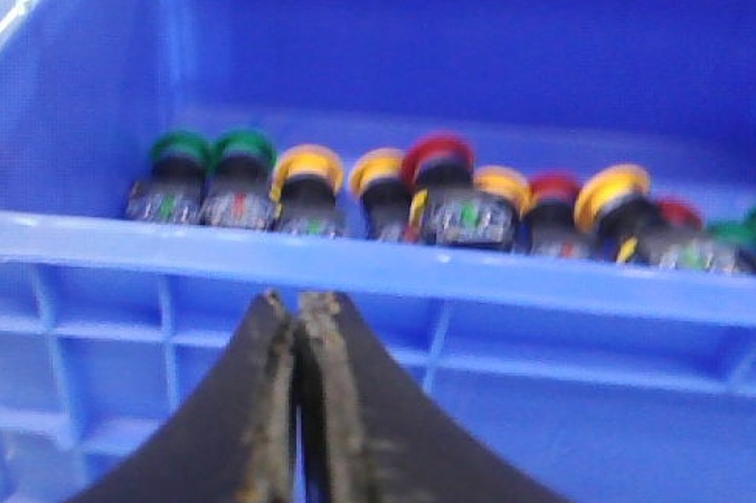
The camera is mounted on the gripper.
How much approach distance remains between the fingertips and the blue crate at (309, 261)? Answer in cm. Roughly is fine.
6 centimeters.
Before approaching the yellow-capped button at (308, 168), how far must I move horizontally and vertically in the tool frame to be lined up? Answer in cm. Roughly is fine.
1 centimeter right, 7 centimeters down.
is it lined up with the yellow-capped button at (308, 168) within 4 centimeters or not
No.
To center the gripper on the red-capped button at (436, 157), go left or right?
Right.
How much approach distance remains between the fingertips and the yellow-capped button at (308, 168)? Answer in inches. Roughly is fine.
11 inches.
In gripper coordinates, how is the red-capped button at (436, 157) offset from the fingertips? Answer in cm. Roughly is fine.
Move 8 centimeters right, 6 centimeters down and 28 centimeters forward.
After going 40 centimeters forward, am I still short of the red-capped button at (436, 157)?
No.
